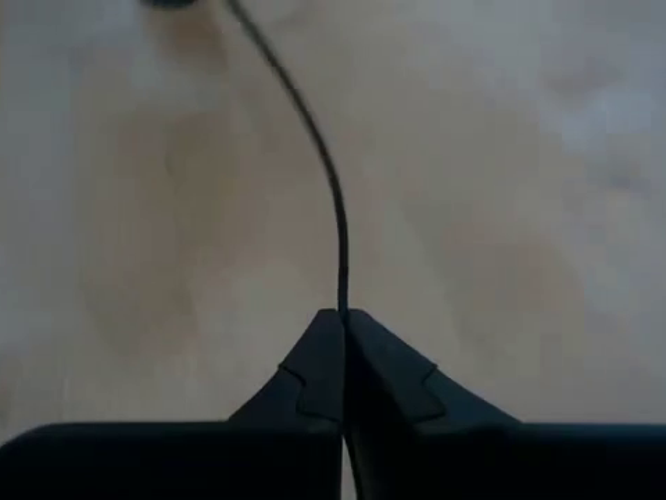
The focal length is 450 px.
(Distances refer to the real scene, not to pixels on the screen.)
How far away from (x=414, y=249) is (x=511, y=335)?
44 mm

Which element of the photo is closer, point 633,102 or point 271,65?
point 633,102

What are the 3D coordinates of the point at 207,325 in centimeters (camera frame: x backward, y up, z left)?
(-15.9, -2.7, 4.5)

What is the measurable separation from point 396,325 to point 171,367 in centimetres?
7.9

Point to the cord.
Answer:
(340,295)

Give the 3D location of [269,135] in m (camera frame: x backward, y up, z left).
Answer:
(-0.202, 0.052, 0.029)

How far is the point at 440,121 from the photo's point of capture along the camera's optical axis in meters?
0.198

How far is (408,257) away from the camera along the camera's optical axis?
16.7 centimetres

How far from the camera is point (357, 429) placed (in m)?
0.086

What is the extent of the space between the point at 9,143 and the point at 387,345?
22.7 centimetres

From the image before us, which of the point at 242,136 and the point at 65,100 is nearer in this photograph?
the point at 242,136

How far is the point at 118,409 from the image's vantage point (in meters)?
0.146

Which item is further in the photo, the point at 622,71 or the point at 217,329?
the point at 622,71

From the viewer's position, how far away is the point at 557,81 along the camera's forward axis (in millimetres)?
204

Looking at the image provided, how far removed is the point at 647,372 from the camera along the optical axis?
14.2 centimetres

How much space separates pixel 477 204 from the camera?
0.176 metres

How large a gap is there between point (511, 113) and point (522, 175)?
0.033m

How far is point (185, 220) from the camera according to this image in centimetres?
18.3
